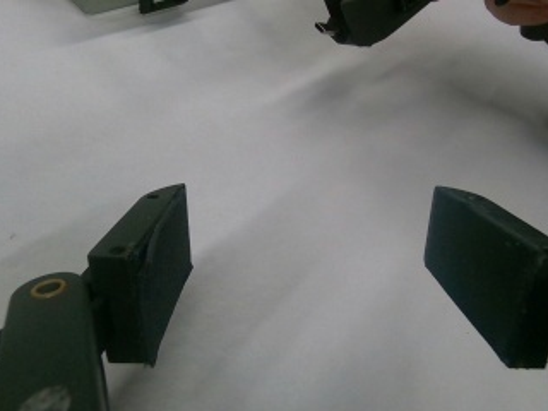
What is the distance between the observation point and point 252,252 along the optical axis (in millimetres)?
136

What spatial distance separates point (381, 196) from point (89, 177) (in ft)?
0.407

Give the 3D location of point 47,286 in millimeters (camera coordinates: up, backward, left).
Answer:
(-14, -63, 39)

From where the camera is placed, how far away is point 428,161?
0.203 meters

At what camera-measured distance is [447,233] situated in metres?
0.082

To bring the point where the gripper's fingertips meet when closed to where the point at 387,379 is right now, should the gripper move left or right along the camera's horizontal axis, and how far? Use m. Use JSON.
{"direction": "right", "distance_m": 0.031}

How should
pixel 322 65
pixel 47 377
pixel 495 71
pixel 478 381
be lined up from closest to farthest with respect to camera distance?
pixel 47 377
pixel 478 381
pixel 322 65
pixel 495 71

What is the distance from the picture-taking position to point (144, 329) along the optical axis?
2.60 inches

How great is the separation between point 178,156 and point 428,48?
0.224m

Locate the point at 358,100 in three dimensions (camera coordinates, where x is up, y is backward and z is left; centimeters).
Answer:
(6.0, -21.1, -4.8)

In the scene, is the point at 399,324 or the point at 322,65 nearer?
the point at 399,324

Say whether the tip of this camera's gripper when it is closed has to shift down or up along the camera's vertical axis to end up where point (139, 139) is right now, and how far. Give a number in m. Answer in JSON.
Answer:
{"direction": "up", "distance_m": 0.028}

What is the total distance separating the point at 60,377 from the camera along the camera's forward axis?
4.4cm

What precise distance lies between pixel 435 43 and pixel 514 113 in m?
0.079

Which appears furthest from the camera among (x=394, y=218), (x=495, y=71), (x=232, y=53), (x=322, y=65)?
(x=495, y=71)

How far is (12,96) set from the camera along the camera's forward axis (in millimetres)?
134

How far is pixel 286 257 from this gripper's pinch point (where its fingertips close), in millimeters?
34

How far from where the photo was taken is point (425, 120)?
0.736ft

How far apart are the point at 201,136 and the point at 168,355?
87mm

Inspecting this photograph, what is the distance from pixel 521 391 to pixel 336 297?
0.277 feet

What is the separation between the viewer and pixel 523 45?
351 millimetres

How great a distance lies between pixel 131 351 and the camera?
6.6 centimetres

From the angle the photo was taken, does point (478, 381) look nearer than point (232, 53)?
Yes

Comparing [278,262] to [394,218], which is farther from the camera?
[394,218]

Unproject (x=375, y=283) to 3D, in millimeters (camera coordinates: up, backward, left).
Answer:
(-31, -149, -41)

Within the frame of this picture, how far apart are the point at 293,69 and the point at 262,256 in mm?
115

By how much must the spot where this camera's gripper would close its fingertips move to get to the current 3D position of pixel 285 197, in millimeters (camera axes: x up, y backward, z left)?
(5, -44, 4)
